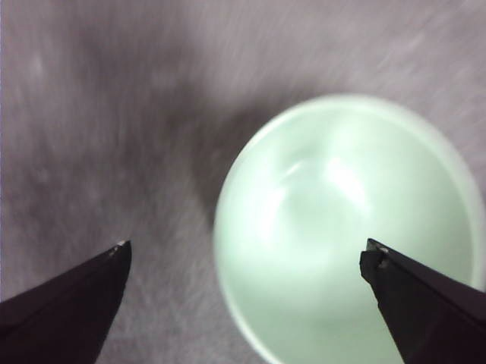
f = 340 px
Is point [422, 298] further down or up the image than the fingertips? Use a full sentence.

In the image, point [422, 298] appears further down.

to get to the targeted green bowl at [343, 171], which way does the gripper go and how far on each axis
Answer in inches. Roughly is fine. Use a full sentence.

Using the gripper's own axes, the move from the fingertips to the targeted green bowl at [343, 171] is 2 inches to the right, 0 inches up and 3 inches forward.

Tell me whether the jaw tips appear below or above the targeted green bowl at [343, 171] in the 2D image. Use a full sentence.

In the 2D image, the jaw tips are below the targeted green bowl at [343, 171].

